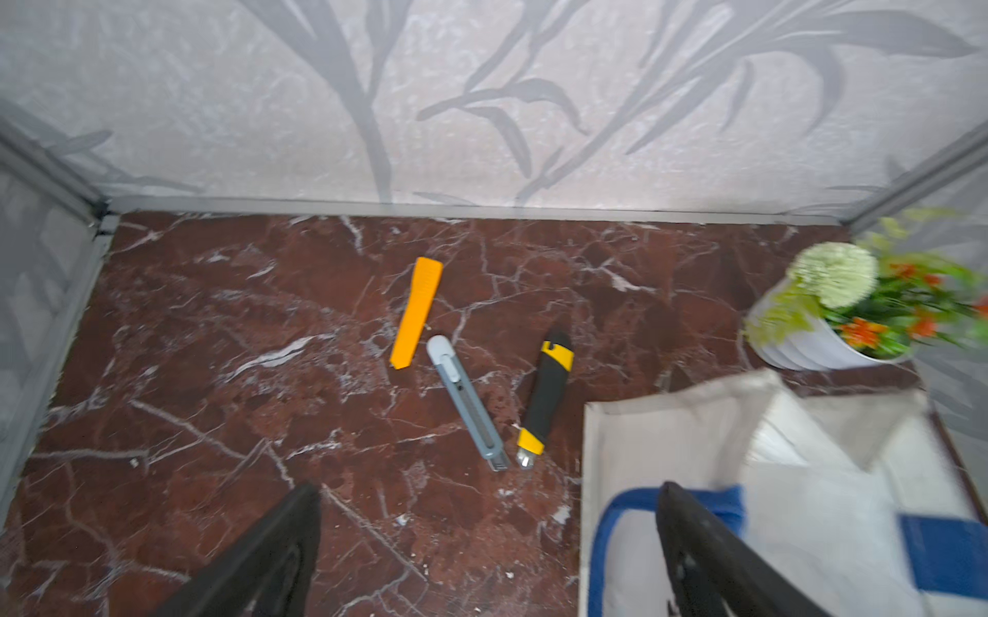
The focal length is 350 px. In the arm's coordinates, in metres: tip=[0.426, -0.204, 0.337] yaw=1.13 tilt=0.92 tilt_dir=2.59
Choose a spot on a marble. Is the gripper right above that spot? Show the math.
Marble: pixel (231, 391)
Spot straight below the gripper: (451, 487)
Gap right in the image ≈ -0.251 m
Gap up in the image ≈ 0.092 m
Image right, in the arm's axes = (cos(yaw), sin(yaw)) = (cos(1.13), sin(1.13)) = (0.427, 0.904)
Image up, in the arm's axes = (-sin(yaw), cos(yaw)) = (-0.904, 0.427)
Move = gap right * image right + gap up * image up = -0.251 * (0.427, 0.904) + 0.092 * (-0.904, 0.427) = (-0.190, -0.188) m
New position = tip + move = (0.426, -0.204) + (-0.190, -0.188) = (0.236, -0.392) m
Length of the move = sqrt((-0.190)^2 + (-0.188)^2) = 0.267 m
Lined up (within 0.02 m)? 0.267 >= 0.02, so no
